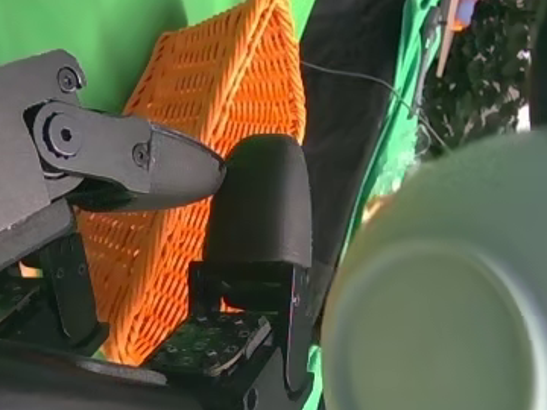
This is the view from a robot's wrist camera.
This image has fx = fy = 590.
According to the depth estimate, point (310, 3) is 792 mm from the camera.
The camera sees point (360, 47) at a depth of 1145 mm.
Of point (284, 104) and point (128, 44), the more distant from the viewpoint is point (284, 104).
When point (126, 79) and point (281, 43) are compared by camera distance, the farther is point (281, 43).
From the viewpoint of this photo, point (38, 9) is 311 mm away.
